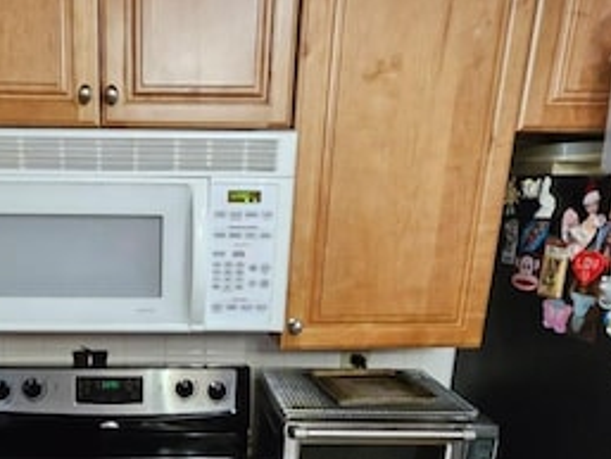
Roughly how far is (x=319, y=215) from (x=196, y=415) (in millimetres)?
609

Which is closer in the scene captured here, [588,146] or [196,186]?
[196,186]

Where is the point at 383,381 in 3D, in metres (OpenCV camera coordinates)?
(0.18, 0.39, 1.48)

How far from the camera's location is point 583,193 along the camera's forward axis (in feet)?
4.32

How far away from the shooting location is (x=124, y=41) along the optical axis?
118 centimetres

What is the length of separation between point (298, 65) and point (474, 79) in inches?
14.3

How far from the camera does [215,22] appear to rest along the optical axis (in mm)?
1222

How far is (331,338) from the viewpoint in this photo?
1.35 metres

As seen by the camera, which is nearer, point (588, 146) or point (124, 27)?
point (124, 27)

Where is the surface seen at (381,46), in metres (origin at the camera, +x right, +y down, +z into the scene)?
(0.12, -0.34, 1.31)

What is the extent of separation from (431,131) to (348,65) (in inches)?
8.9

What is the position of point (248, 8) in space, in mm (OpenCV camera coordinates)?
(-135, -419, 1239)

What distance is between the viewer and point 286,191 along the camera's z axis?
1.26 meters

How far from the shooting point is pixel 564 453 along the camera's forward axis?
128cm

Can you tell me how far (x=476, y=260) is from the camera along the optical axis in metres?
1.41

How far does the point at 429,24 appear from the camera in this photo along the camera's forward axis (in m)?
1.33

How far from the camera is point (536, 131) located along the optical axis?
1419 mm

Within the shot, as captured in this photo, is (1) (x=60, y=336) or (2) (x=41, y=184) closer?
(2) (x=41, y=184)

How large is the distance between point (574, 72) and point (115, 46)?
36.6 inches

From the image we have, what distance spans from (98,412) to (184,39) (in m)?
0.90
